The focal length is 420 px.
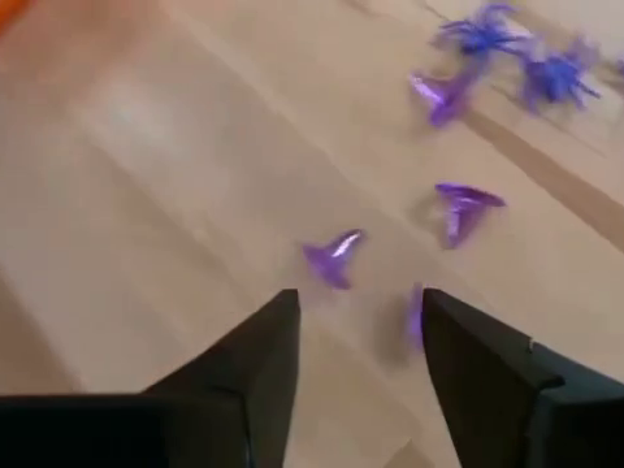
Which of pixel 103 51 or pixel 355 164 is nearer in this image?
pixel 355 164

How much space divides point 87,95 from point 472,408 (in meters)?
0.20

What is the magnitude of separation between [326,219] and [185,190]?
0.06 meters

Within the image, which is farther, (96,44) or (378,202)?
(96,44)

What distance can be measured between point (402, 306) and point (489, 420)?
0.261 ft

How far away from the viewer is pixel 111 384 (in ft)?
0.55

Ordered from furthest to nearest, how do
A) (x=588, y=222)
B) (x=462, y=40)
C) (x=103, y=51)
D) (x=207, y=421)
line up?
(x=103, y=51), (x=462, y=40), (x=588, y=222), (x=207, y=421)

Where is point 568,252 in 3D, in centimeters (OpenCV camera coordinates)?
(8.8, 0.6, 14.0)

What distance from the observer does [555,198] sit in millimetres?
143

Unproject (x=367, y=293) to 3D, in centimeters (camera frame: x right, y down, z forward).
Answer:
(2.0, 2.1, 15.2)

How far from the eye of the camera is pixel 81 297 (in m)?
0.18

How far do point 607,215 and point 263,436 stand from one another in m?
0.14

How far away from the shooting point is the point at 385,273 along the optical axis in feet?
0.50

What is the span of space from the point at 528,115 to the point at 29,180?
0.21 m

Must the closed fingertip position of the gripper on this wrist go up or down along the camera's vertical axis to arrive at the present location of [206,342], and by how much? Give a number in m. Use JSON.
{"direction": "down", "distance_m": 0.023}

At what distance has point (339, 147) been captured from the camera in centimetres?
16.4

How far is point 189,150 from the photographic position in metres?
0.18

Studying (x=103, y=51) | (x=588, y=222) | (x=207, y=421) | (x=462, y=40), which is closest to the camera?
(x=207, y=421)

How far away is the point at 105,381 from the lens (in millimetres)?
168

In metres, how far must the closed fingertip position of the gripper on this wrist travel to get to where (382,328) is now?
0.04

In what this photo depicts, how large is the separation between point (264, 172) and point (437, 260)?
0.07 meters

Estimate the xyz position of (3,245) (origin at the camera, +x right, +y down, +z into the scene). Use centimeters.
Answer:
(-13.7, 0.5, 19.1)

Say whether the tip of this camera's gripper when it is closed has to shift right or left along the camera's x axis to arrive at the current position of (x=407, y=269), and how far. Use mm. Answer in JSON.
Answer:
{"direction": "right", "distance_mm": 20}

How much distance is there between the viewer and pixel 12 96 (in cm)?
20.5

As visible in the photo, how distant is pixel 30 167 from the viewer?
0.641 feet

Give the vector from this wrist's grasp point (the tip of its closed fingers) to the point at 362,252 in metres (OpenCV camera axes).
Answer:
(0.004, -0.011, 0.046)

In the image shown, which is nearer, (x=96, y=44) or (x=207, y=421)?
(x=207, y=421)
